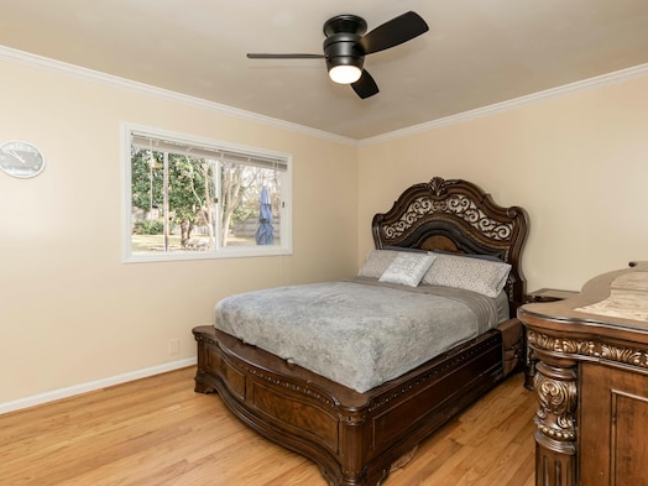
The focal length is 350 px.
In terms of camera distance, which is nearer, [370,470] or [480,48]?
[370,470]

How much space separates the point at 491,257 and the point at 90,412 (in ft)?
11.5

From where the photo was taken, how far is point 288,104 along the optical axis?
11.4 feet

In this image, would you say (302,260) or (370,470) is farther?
(302,260)

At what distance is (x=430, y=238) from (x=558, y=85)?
1.79 meters

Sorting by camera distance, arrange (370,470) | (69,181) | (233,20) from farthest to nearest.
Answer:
(69,181)
(233,20)
(370,470)

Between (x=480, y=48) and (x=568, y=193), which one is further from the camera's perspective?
(x=568, y=193)

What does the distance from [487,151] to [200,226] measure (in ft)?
9.90

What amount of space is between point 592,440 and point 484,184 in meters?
3.15

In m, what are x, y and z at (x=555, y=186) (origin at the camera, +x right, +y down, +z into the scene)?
(2.12, -0.52, 3.20)

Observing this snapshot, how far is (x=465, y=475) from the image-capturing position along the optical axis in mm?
1817

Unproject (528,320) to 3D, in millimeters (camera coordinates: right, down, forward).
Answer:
(551, 210, 938)

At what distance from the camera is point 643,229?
2.73 meters

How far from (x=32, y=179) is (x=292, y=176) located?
2.33m

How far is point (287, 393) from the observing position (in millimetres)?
1954

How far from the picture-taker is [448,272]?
3.29 m

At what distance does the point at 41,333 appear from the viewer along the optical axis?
269 centimetres

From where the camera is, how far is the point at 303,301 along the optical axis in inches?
98.6

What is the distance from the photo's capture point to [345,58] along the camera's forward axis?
2.01m

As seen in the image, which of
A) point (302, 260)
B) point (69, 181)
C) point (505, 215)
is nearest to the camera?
point (69, 181)

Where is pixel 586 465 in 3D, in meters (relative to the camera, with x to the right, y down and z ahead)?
(0.69, 0.59, 0.91)

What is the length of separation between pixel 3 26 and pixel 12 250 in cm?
145

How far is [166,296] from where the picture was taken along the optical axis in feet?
10.7
